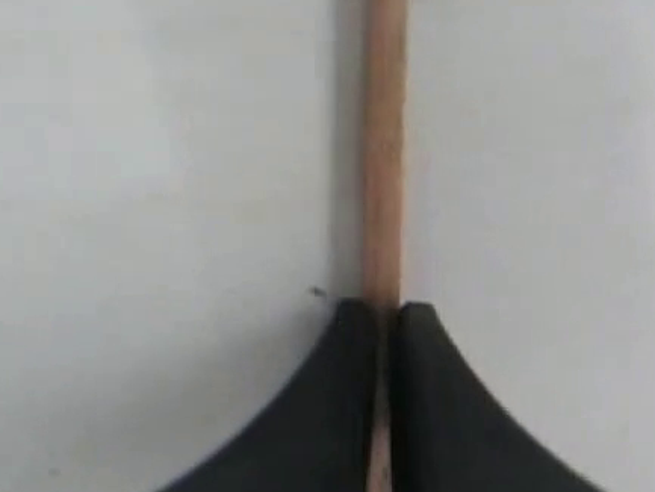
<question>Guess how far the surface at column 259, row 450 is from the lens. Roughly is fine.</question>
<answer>76 millimetres</answer>
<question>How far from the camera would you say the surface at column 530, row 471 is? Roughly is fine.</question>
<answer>73 millimetres</answer>
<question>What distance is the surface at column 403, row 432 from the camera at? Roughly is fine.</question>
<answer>94 millimetres</answer>
